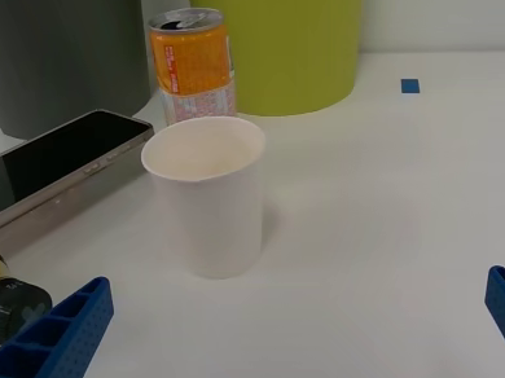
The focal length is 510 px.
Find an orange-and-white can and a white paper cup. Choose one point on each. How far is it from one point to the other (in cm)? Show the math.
Orange-and-white can: at (192, 58), depth ~ 33.2 cm
White paper cup: at (210, 188), depth ~ 26.8 cm
Gap in the image plane ~ 8.2 cm
Depth gap = 33.2 - 26.8 = 6.4 cm
Straight-line distance = sqrt(gap in the image plane**2 + depth gap**2) = sqrt(8.2**2 + 6.4**2) = 10.4 cm
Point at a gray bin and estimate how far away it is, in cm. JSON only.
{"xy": [67, 13], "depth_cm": 42.8}
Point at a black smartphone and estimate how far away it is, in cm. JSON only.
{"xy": [20, 180], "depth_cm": 34.7}
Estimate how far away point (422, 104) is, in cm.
50.7
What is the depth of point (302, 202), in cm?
37.8
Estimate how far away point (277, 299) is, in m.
0.298
